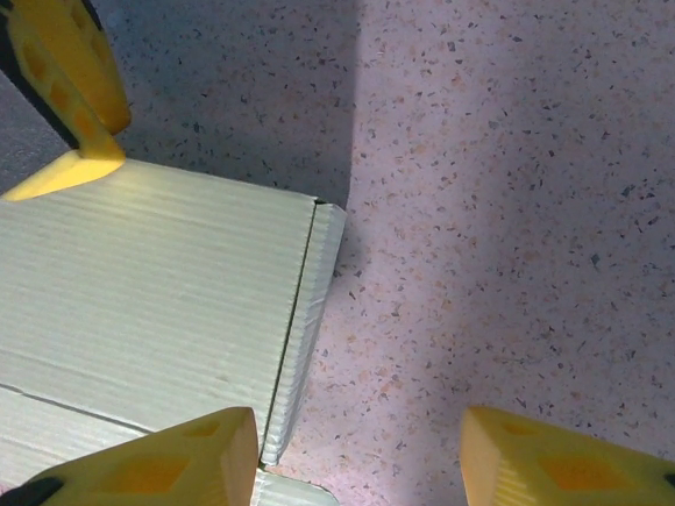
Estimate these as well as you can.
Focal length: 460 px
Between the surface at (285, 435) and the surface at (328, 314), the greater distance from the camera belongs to the surface at (328, 314).
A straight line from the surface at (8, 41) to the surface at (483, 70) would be 6.7 inches long.
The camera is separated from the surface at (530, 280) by 7.6 inches.
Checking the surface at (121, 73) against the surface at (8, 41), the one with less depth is the surface at (8, 41).
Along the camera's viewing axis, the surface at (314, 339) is 7.8 inches out.
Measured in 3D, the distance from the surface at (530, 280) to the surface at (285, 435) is 4.7 inches.
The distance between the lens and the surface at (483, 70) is 7.9 inches.
